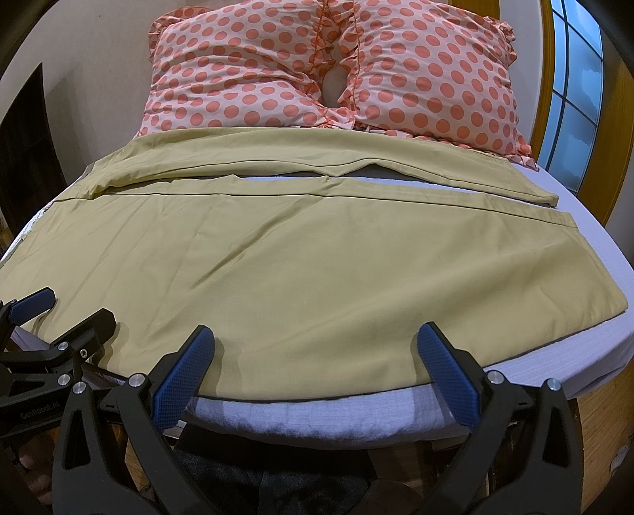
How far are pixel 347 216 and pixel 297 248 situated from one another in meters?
0.051

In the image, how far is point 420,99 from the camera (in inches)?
12.98

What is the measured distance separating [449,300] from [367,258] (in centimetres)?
5.8

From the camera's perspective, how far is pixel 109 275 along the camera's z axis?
0.465 ft

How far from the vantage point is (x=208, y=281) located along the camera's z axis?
0.456 feet

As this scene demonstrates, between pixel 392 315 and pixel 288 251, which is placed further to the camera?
pixel 288 251

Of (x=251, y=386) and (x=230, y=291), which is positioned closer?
(x=251, y=386)

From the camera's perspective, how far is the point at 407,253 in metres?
0.157

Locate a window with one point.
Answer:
(573,99)

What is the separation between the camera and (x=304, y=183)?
0.224 m

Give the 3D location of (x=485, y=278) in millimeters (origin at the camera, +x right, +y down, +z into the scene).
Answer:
(108, 13, 128)

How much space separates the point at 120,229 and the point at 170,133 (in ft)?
0.953

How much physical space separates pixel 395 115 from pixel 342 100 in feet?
0.461

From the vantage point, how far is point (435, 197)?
0.696 ft

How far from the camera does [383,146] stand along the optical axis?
29.8cm

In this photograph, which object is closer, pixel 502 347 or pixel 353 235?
pixel 502 347

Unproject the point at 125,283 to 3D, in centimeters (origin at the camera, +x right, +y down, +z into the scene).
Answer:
(-13.7, 1.8, 13.7)

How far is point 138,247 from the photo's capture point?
16.5 cm
